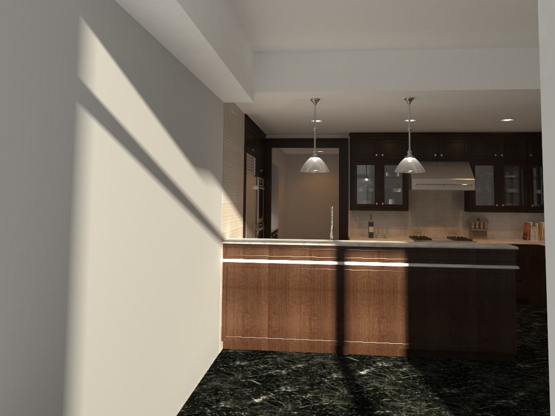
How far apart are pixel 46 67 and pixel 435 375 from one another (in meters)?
3.98

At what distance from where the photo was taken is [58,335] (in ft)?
6.42

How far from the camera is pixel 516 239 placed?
7877 mm

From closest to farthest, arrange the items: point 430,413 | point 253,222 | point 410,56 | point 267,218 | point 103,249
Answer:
point 103,249 < point 430,413 < point 410,56 < point 253,222 < point 267,218

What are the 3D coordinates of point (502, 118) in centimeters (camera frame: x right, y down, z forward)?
(292, -117, 627)

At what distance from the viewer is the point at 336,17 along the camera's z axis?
3.85 meters

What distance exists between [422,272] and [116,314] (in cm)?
320

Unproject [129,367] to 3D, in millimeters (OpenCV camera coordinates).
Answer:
(-787, 842, 2683)

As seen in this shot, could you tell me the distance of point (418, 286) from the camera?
4812mm

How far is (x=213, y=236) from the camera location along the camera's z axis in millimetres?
4559

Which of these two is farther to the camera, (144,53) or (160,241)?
(160,241)

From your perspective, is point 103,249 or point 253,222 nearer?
point 103,249

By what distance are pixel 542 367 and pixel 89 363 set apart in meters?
4.13

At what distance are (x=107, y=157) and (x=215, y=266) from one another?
2508 mm

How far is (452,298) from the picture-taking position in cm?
478

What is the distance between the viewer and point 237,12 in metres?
3.74

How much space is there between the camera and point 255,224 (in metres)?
7.29

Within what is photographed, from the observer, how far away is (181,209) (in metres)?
3.54

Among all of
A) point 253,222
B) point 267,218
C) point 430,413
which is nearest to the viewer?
point 430,413

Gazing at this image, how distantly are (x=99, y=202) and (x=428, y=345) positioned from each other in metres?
3.66

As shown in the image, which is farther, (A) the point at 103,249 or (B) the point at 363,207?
(B) the point at 363,207

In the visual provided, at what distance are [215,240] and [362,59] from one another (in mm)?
2279

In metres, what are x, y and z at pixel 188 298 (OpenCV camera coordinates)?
(-0.68, 0.68, 3.77)
